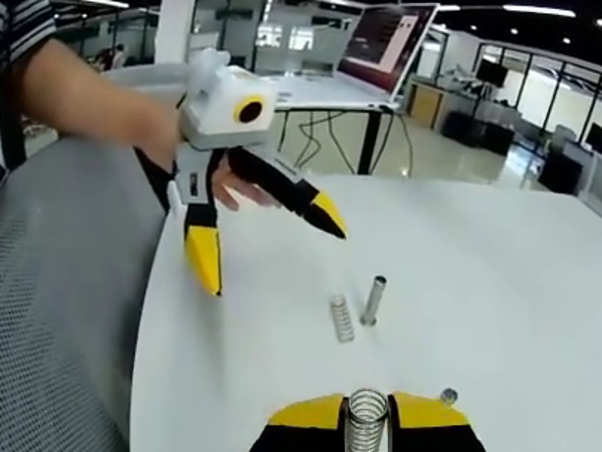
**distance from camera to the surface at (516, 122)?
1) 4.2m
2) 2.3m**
1

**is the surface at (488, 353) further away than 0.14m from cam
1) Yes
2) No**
1

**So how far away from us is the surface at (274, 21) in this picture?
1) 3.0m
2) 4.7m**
2

